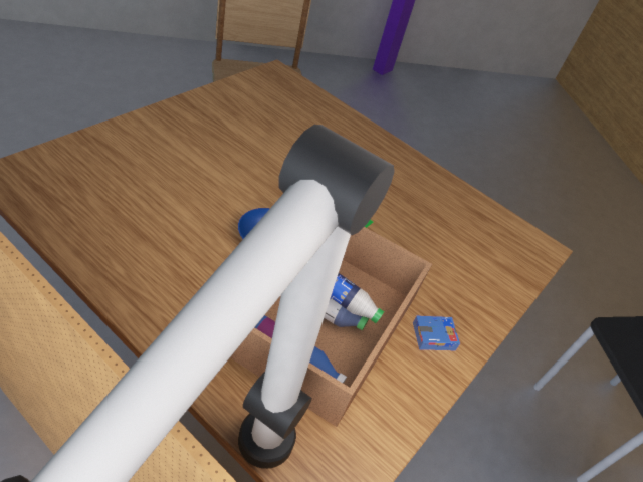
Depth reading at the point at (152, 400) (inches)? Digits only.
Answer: 16.5
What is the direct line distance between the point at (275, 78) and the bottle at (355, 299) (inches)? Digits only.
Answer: 39.2
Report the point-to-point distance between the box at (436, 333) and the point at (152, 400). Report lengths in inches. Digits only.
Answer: 33.2
